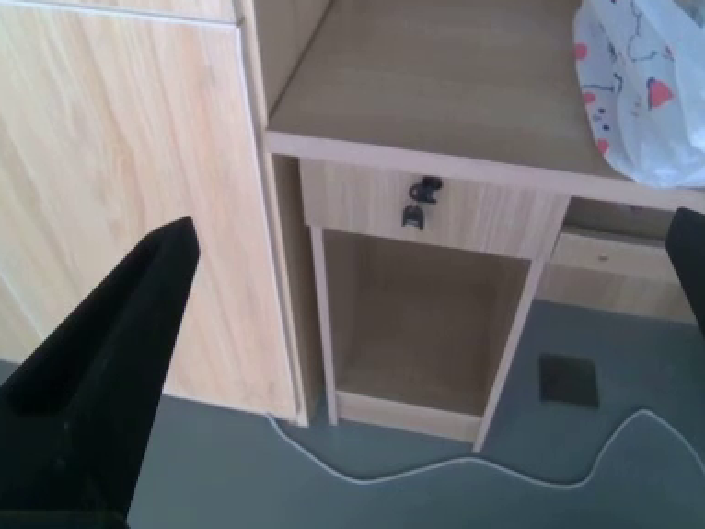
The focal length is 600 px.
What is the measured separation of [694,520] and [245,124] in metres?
0.918

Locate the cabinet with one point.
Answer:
(59,122)

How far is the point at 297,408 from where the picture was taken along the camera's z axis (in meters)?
0.960

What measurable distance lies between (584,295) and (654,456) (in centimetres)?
31.4

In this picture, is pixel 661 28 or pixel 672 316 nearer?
pixel 661 28

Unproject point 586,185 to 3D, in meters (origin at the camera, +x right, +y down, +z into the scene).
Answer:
(0.213, -0.072, 0.541)

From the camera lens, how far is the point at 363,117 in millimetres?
588

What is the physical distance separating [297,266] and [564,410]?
1.933 feet

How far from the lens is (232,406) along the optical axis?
3.243 feet

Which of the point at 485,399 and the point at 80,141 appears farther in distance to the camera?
the point at 485,399

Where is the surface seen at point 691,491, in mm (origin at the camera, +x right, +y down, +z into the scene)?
(553, 371, 965)

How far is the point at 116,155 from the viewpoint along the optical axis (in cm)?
62.8

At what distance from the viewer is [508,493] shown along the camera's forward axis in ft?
3.188

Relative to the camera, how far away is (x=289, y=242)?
712 mm

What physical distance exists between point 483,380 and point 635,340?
0.380 metres

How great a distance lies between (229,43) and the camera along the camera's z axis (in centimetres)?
51.0

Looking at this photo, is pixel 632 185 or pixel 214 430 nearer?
pixel 632 185

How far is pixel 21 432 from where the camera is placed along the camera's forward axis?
0.081 meters
